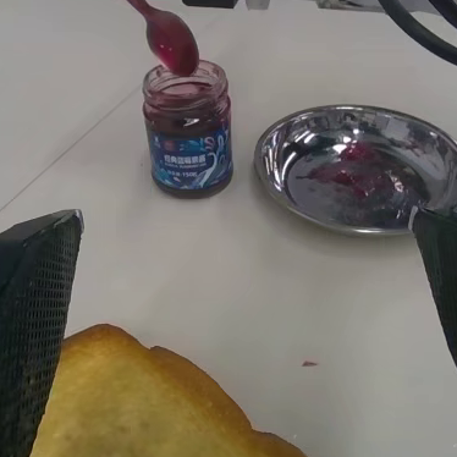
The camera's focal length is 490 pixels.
Prompt: real length of the open jam jar at column 187, row 131?
[A] 3 in
[B] 2 in
Response: A

Prompt: Judging by the image, how wide do you think the open jam jar at column 187, row 131 is?
[A] 1 in
[B] 7 in
[C] 2 in
[D] 4 in
Response: C

Prompt: Looking at this photo, what's the depth of the round steel dish at column 429, row 148?
[A] 8 in
[B] 5 in
[C] 21 in
[D] 13 in
Response: D

